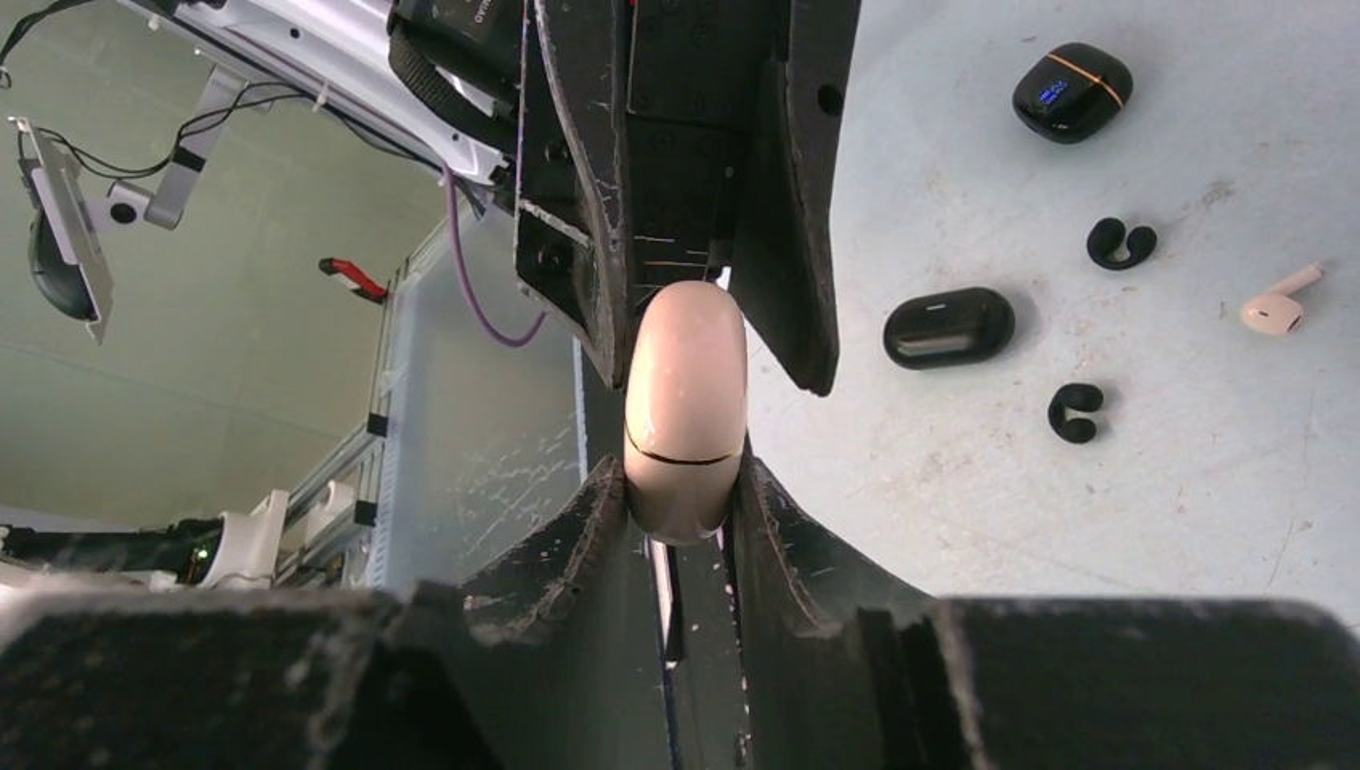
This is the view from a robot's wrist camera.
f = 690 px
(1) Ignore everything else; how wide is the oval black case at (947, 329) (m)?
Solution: 0.036 m
